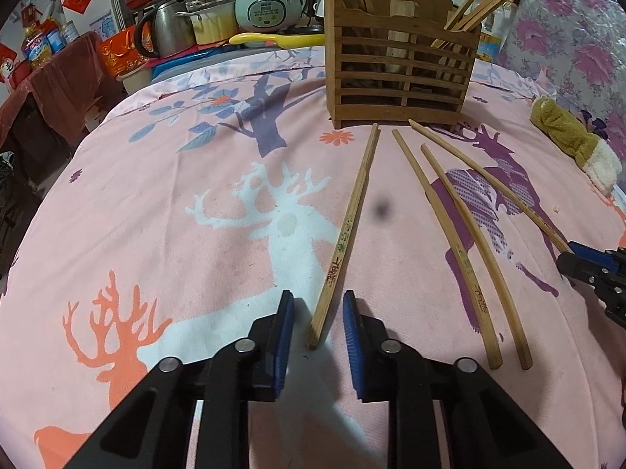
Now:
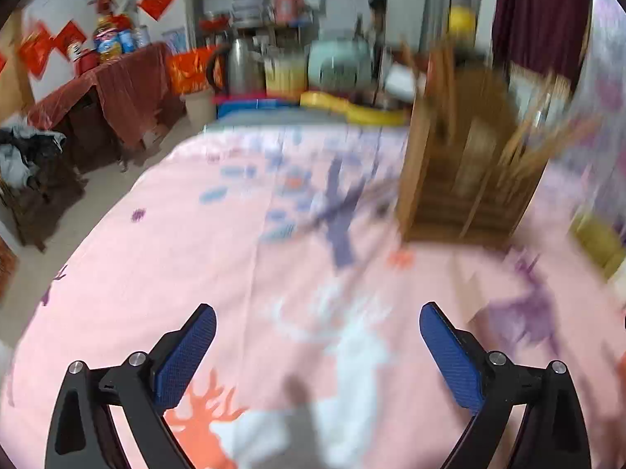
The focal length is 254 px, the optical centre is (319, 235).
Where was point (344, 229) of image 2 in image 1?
[270, 123]
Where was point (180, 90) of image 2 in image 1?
[115, 72]
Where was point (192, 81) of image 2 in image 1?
[127, 60]
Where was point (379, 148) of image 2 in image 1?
[309, 61]
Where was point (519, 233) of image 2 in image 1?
[471, 115]
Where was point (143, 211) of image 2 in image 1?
[79, 171]
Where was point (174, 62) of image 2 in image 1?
[105, 47]
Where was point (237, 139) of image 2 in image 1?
[165, 84]
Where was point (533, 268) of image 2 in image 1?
[493, 143]
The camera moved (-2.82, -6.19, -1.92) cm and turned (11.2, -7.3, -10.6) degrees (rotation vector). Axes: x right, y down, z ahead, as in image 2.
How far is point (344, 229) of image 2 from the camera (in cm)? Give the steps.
Match in image 1: (270, 123)
Lens distortion: too large to triangulate
Estimated depth: about 27.4 cm
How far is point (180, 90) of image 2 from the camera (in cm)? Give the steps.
Match in image 1: (115, 72)
Lens distortion: too large to triangulate
Estimated depth: about 146.7 cm
